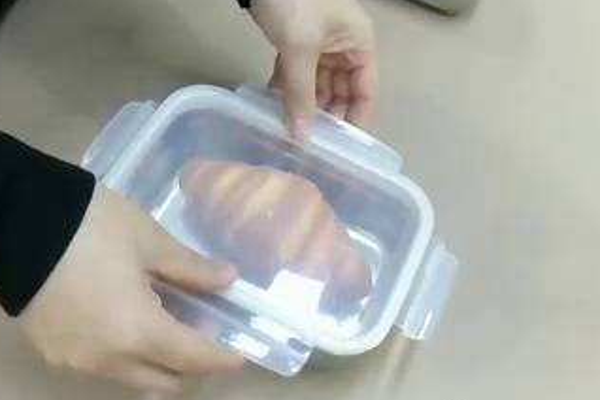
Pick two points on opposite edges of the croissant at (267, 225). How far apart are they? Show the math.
Physical size ≈ 12.2 cm
Edges: (186, 197), (360, 257)
Size in the image = √((360 − 186)² + (257 − 197)²) = 184 px
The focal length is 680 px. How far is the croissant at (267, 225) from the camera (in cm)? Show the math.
Distance from the camera = focal length × physical size ÷ size in the image = 680 × 12.2 ÷ 184 = 45.1 cm
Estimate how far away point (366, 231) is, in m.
0.460
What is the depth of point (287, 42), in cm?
40.9
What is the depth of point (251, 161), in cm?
47.2
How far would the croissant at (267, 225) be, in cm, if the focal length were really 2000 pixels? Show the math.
Distance from the camera = focal length × physical size ÷ size in the image = 2000 × 12.2 ÷ 184 = 132.6 cm
